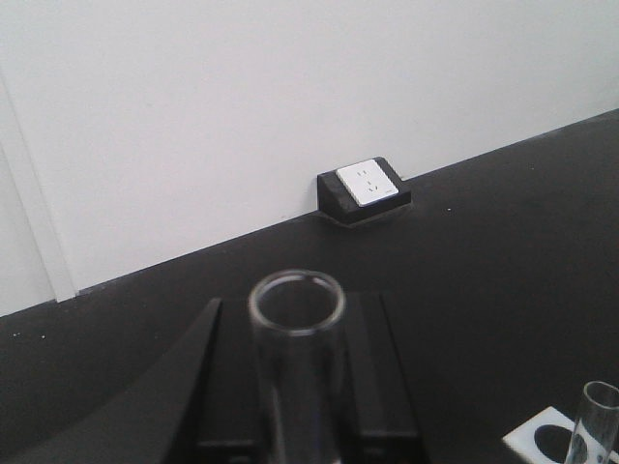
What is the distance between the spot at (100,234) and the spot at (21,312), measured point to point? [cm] 14.4 centimeters
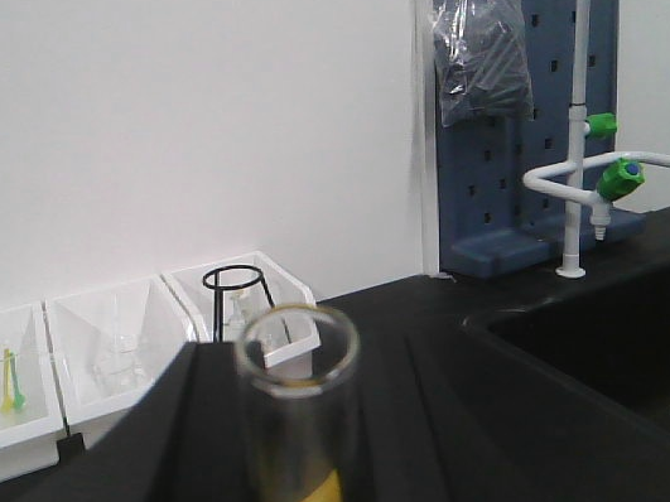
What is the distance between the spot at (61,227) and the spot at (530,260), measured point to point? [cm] 75.2 centimeters
